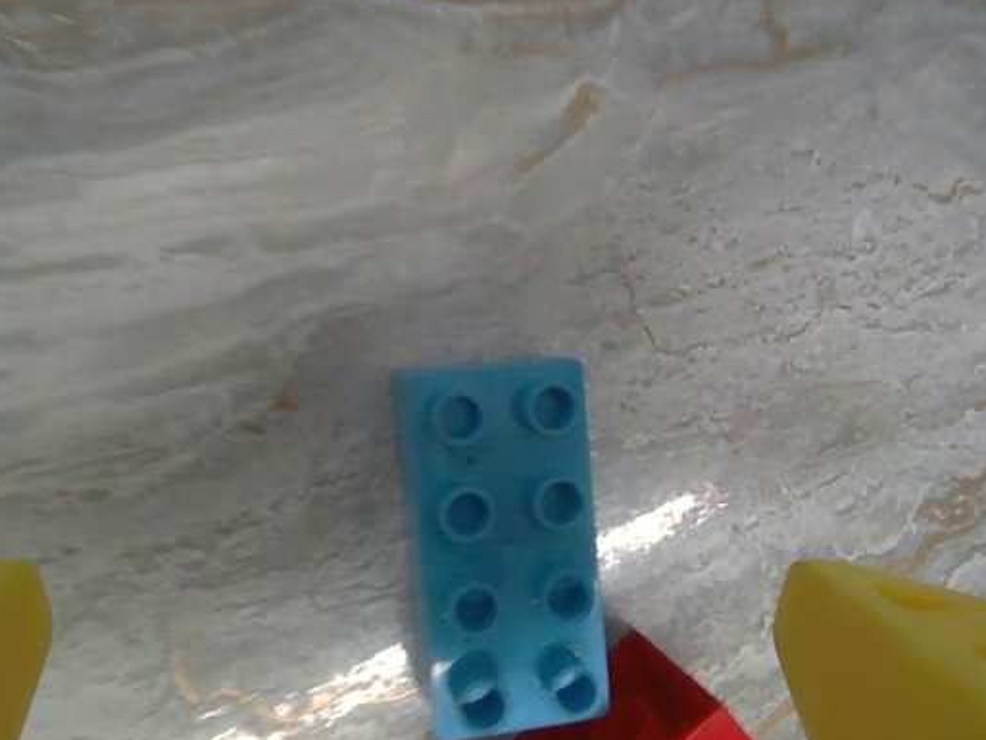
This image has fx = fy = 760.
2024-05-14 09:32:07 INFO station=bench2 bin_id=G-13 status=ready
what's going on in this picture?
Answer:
a blue toy brick sits on a shiny grey marble-patterned surface with part of a red object beside it and yellow gripper fingers at the edges.
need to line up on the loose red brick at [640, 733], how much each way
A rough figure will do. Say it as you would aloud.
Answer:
Right by four centimetres; down by five centimetres
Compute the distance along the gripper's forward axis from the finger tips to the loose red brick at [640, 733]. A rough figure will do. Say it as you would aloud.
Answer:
Two centimetres
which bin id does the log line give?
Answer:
the bin id in the log line is G-13.
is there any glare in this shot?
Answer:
yes, there are bright reflections on the shiny surface near the lower half of the picture.
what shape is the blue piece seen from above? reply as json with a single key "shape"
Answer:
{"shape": "rectangle"}
